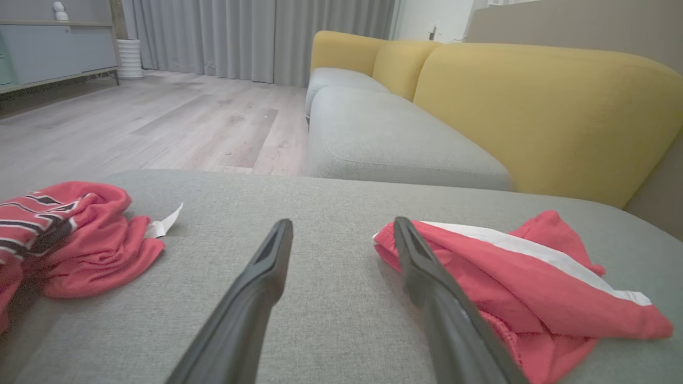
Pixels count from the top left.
Input: How far is pixel (166, 157) from me, looking through this camera?
Output: Roughly 4.0 feet from the viewpoint.
Input: Tell me how far into the scene pixel (150, 335) sits, measured from the camera.
Output: It's 0.6 feet away.
Input: Depth reading at pixel (148, 23)?
Output: I'd say 9.8 feet.
Input: what is distance of pixel (118, 170) to the camera
Output: The depth is 3.5 feet.
Input: At what distance from the camera does pixel (235, 68) appear?
Output: That's 11.0 feet.
Input: Camera-to-pixel (324, 113) range?
Output: Roughly 3.3 feet.
Input: Distance from pixel (166, 157) to pixel (324, 113)?
Output: It's about 2.7 feet.
